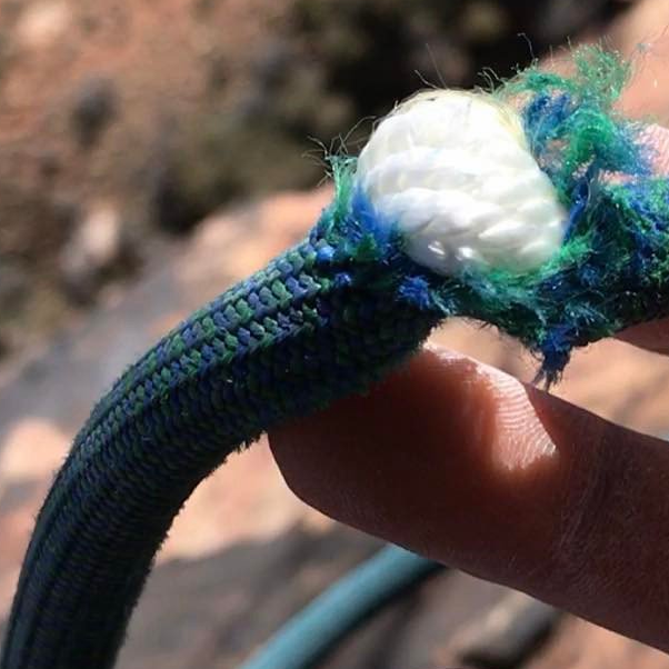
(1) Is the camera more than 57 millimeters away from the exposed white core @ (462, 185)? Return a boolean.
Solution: True
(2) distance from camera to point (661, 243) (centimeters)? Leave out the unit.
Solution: 11.9
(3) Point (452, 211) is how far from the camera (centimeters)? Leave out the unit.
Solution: 11.3
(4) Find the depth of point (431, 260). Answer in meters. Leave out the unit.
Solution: 0.115
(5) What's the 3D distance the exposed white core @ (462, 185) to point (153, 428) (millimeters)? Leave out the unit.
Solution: 31
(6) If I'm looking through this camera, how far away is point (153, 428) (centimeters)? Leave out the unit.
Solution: 12.4
